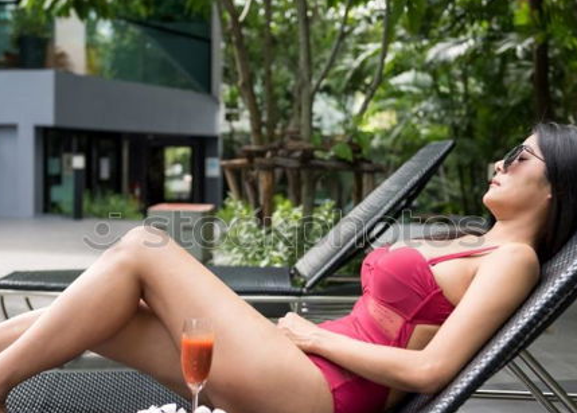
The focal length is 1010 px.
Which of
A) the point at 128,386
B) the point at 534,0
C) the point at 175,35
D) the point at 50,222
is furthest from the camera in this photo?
the point at 175,35

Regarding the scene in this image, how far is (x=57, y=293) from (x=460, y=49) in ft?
30.4

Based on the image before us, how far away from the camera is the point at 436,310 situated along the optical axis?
8.21ft

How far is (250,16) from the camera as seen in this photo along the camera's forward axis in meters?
13.2

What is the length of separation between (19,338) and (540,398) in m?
1.37

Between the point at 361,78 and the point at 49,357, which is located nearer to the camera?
the point at 49,357

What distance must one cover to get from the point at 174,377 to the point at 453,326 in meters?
0.76

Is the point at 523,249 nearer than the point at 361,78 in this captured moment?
Yes

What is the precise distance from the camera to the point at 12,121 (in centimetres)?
1851

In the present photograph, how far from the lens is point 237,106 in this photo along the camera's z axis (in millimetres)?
22518

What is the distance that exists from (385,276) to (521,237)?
37cm

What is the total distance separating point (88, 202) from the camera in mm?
19947

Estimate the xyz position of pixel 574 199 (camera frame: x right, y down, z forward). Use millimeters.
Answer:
(704, -16, 2483)

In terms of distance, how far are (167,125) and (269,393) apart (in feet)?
65.1

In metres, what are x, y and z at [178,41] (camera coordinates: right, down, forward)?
(-2.39, -3.58, 21.96)

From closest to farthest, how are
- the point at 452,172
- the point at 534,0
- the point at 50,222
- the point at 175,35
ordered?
the point at 534,0, the point at 452,172, the point at 50,222, the point at 175,35

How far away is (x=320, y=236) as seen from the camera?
809 centimetres

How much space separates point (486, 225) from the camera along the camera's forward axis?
6.99 meters

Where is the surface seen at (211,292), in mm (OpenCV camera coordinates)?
(-188, 211, 2473)

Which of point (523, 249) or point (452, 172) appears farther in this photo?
point (452, 172)

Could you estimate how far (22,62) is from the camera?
732 inches

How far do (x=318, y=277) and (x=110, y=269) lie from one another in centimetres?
229

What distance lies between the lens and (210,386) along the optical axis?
7.86 feet
